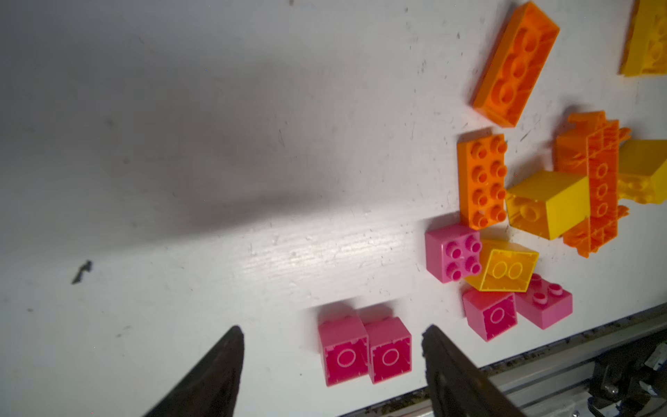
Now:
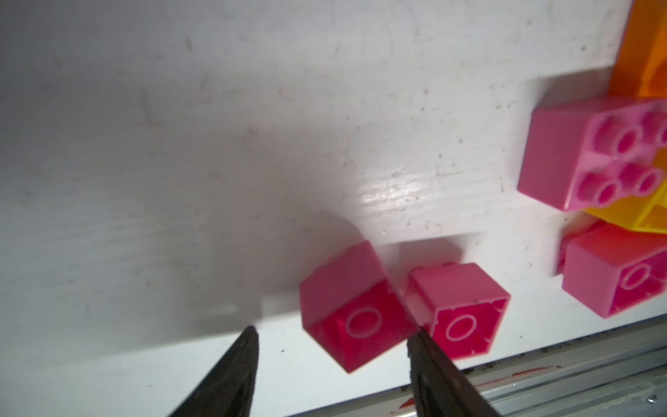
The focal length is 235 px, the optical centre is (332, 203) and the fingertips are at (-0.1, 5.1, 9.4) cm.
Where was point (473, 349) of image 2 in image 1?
[402, 369]
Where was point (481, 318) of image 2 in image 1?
[401, 349]
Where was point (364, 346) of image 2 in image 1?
[345, 371]
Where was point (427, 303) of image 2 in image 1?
[369, 344]
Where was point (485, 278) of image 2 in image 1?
[401, 325]
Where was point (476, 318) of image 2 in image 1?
[398, 350]
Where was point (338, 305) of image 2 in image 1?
[334, 345]
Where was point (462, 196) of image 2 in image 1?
[397, 275]
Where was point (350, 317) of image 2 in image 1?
[339, 354]
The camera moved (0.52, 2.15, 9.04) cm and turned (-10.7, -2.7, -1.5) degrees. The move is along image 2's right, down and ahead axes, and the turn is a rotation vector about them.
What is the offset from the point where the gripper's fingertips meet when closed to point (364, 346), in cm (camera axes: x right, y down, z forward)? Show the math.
Same point in image 1: (345, 371)
Lens distortion: small, but non-square pixels can throw off triangulation
Estimated depth ≈ 8.7 cm
Right of the camera ≈ 1.2 cm
Down from the camera ≈ 4.9 cm
Offset = (right, down, depth) - fingertips = (1.2, 4.9, 8.7) - (-0.1, 5.1, 9.4) = (1.3, -0.2, -0.7) cm
If I closed now, would that point be between the fingertips? yes
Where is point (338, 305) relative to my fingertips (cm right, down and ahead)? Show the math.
Same point in image 1: (334, 345)
Lens distortion: small, but non-square pixels can throw off triangulation
Estimated depth ≈ 7.6 cm
Right of the camera ≈ 0.2 cm
Down from the camera ≈ 3.1 cm
Offset = (right, down, depth) - fingertips = (0.2, 3.1, 7.6) - (-0.1, 5.1, 9.4) = (0.3, -2.0, -1.8) cm
If I closed now, would that point be between the fingertips? no
